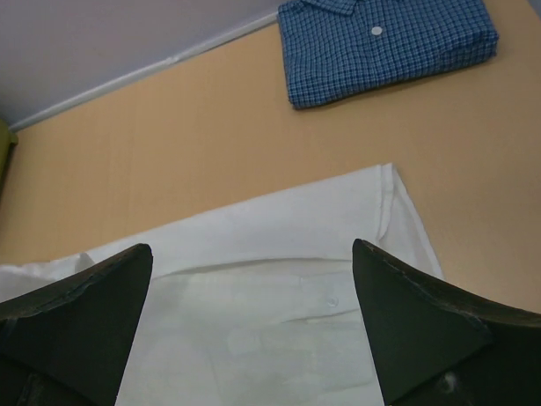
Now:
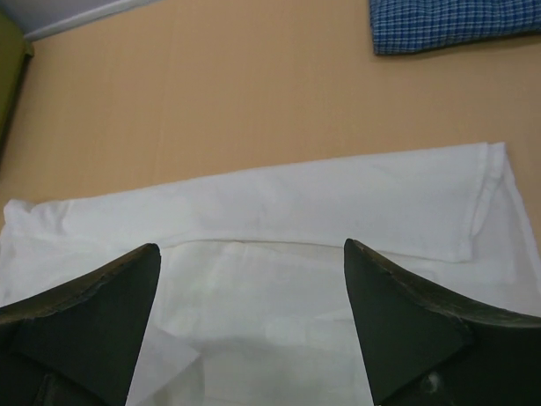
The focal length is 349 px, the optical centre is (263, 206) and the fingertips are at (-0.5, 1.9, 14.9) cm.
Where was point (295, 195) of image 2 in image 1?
[243, 225]
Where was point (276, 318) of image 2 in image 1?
[235, 329]
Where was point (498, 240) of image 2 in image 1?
[400, 238]
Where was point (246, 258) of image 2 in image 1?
[208, 284]
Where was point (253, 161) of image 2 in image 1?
[208, 204]
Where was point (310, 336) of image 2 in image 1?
[263, 340]
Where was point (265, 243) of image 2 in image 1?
[222, 269]
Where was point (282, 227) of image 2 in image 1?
[235, 252]
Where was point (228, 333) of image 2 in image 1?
[195, 350]
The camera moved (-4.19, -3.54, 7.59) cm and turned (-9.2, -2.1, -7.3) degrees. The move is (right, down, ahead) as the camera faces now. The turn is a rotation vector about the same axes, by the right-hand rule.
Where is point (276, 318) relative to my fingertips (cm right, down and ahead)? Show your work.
Match in image 1: (235, 329)
Lens distortion: small
Corrected for the turn = (235, 329) rotated by (9.2, 2.1, 7.3) degrees = (237, 265)
Disparity in y = 265 - 318 = -53 px
Pixels from centre = 265 - 206 = 59 px
Depth = (focal length · move down - pixels from centre · move ahead) / disparity = (349 · (-3.54) - 59 · 7.59) / (-53) = (-1235.46 - 447.81) / (-53) = -1683.27 / (-53) = 31.8 cm
Right of the camera = (x - centre x) · depth / focal length = (276 - 263) · 31.8 / 349 = 1.2 cm
Down from the camera = (y - centre y) · depth / focal length = (318 - 206) · 31.8 / 349 = 10.2 cm
Offset = (right, down, depth) - fingertips = (1.2, 10.2, 31.8) - (-0.5, 1.9, 14.9) = (1.7, 8.3, 16.9) cm
Is that point where the fingertips would close? no
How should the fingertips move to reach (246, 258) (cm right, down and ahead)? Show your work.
Match in image 1: (208, 284)
Lens distortion: small
Corrected for the turn = (208, 284) rotated by (9.2, 2.1, 7.3) degrees = (216, 220)
Disparity in y = 220 - 258 = -38 px
Pixels from centre = 220 - 206 = 14 px
Depth = (focal length · move down - pixels from centre · move ahead) / disparity = (349 · (-3.54) - 14 · 7.59) / (-38) = (-1235.46 - 106.26) / (-38) = -1341.72 / (-38) = 35.3 cm
Right of the camera = (x - centre x) · depth / focal length = (246 - 263) · 35.3 / 349 = -1.7 cm
Down from the camera = (y - centre y) · depth / focal length = (258 - 206) · 35.3 / 349 = 5.3 cm
Offset = (right, down, depth) - fingertips = (-1.7, 5.3, 35.3) - (-0.5, 1.9, 14.9) = (-1.2, 3.4, 20.4) cm
Is that point where the fingertips would close? no
